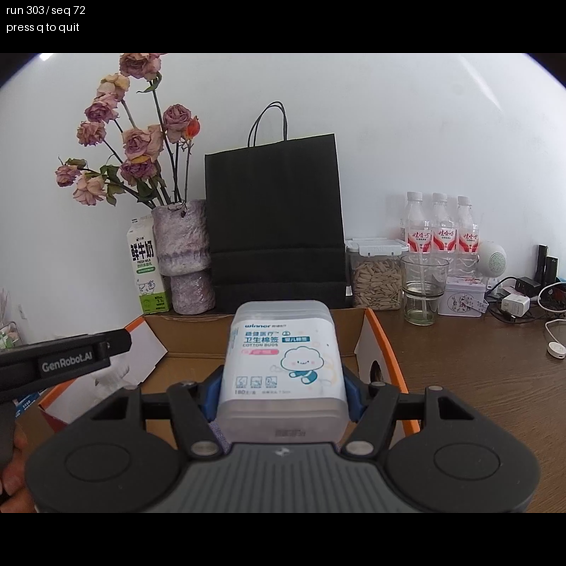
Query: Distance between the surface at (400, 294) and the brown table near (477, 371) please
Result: 227 mm
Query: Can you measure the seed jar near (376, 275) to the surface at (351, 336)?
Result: 174 mm
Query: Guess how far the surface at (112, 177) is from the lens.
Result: 439 mm
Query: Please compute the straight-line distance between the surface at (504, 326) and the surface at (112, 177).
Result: 859 mm
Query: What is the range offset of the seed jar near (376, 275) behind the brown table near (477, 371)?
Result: 187 mm
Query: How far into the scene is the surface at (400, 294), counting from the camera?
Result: 468 mm
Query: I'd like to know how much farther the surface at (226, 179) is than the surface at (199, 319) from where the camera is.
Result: 90 mm
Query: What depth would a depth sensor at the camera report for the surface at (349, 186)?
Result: 509 mm
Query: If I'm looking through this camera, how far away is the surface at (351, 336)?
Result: 340 mm
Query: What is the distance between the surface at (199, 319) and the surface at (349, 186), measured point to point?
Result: 407 mm
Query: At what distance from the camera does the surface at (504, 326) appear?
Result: 361 mm
